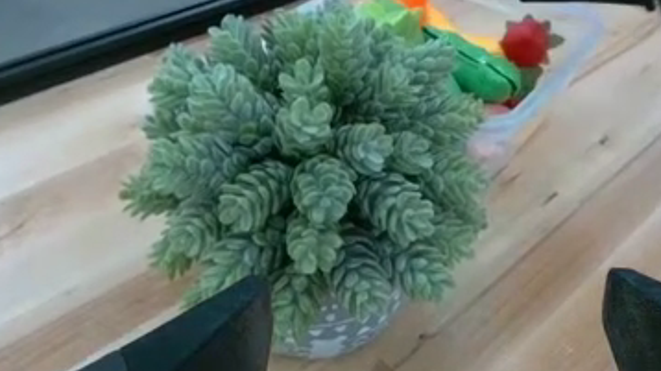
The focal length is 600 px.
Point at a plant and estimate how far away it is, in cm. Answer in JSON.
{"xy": [311, 179], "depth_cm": 19.3}
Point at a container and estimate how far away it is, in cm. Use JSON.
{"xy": [482, 21], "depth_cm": 53.6}
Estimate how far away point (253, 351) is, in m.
0.094
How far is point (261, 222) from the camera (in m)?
0.199
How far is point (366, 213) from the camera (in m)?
0.210
